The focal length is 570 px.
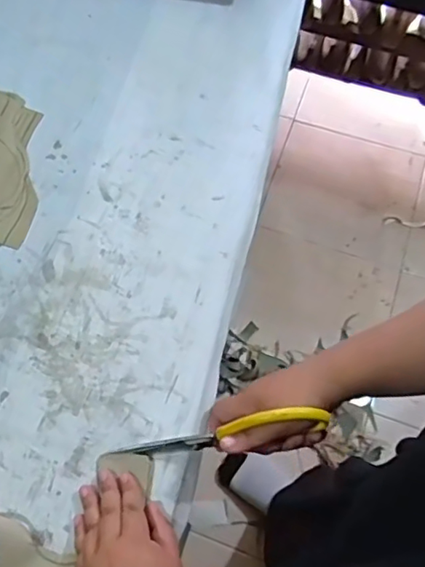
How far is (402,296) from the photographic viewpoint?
1572mm

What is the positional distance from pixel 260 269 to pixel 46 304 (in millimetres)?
952

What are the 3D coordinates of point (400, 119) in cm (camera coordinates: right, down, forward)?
(57.9, -51.0, 184.0)

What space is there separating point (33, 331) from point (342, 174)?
4.335ft

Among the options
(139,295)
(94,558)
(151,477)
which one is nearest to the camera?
(94,558)

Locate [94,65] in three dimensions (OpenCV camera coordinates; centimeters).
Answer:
(-17.1, -31.3, 80.7)

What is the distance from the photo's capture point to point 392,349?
527mm

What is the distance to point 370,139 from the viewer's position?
1819 millimetres

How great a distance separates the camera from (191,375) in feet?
1.99

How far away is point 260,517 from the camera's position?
1275mm

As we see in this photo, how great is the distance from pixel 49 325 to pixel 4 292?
0.07m

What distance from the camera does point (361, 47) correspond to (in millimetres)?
1435

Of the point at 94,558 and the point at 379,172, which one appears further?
the point at 379,172

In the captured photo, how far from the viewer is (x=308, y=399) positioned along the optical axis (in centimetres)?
53.3

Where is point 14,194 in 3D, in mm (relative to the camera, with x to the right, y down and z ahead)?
(-249, -112, 693)

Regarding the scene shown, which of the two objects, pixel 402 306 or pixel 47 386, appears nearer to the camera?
pixel 47 386

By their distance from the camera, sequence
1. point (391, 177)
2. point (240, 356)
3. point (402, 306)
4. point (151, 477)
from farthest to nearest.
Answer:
point (391, 177) → point (402, 306) → point (240, 356) → point (151, 477)

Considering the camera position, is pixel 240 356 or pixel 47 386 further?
pixel 240 356

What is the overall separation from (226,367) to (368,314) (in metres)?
0.43

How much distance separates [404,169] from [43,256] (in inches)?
54.50

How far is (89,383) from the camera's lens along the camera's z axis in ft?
1.98

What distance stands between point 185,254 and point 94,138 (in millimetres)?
215

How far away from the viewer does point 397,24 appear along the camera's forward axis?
1385 millimetres
